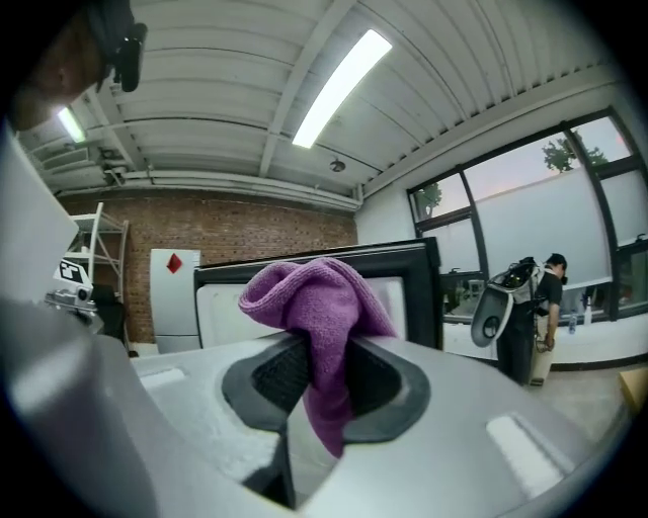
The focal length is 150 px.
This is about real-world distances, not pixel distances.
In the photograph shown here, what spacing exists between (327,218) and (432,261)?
2.504 meters

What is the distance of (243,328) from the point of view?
0.655 feet

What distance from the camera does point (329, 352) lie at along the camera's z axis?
8.3cm

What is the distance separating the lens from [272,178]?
2.031 metres

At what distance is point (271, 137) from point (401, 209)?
1.852m

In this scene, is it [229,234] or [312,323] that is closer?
[312,323]

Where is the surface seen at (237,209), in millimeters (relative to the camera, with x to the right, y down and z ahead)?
(-1232, -634, 1847)

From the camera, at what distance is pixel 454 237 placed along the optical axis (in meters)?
1.555

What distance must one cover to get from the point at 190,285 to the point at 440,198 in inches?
115.35

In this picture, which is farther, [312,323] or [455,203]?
[455,203]

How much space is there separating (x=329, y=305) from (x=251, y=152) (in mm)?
2152

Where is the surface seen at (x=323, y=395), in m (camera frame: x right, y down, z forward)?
(-0.003, 0.099, 0.086)

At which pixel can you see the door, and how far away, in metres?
(405, 272), 0.126 metres

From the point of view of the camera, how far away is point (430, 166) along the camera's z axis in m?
1.535

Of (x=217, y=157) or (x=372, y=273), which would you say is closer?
(x=372, y=273)

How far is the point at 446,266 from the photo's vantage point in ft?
5.483

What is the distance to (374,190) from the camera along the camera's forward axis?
2.268 metres

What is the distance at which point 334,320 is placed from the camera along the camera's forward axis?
0.084 metres

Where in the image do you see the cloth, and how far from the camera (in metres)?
(318, 304), 0.086 metres
